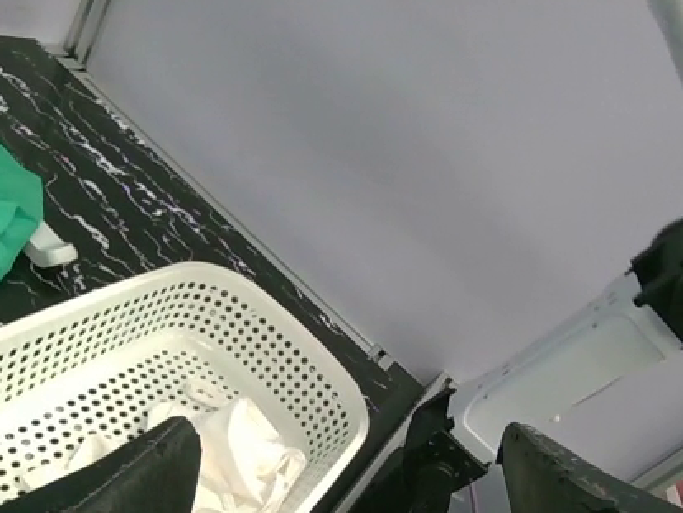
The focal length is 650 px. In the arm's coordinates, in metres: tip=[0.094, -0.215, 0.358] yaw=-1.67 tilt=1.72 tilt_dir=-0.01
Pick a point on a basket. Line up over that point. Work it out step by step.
Basket: at (9, 398)
Where the gripper would land: below the image
Offset right in the image ≈ -0.096 m
Offset up in the image ≈ 0.251 m
Image right, in the arm's axes = (cos(yaw), sin(yaw)) = (cos(-1.67), sin(-1.67)) = (-0.099, -0.995)
Image up, in the arm's axes = (-sin(yaw), cos(yaw)) = (0.995, -0.099)
Move = offset right × image right + offset up × image up = -0.096 × (-0.099, -0.995) + 0.251 × (0.995, -0.099) = (0.259, 0.071) m
New position = tip + move = (0.094, -0.215) + (0.259, 0.071) = (0.353, -0.144) m
Length of the move = √(0.259² + 0.071²) = 0.269 m
Already lined up (within 0.02 m)? 0.269 ≥ 0.02, so no
